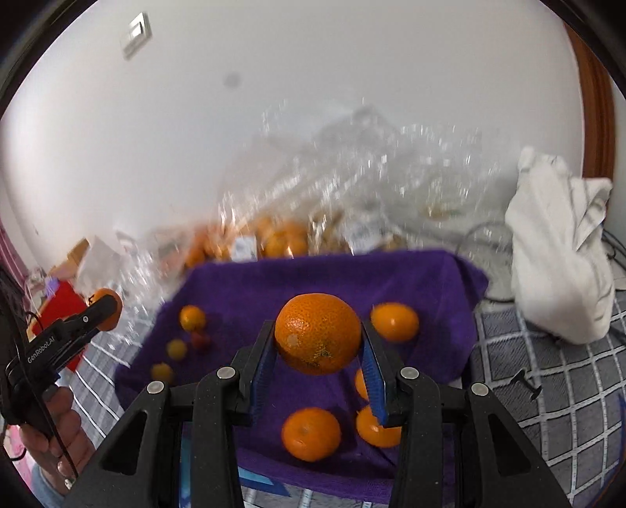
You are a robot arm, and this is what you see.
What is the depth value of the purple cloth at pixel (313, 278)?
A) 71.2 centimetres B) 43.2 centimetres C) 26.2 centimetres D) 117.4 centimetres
C
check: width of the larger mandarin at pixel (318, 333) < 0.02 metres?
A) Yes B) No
B
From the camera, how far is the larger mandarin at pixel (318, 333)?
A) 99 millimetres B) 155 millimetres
A
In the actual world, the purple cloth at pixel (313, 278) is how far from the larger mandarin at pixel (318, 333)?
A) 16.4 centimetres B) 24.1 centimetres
A
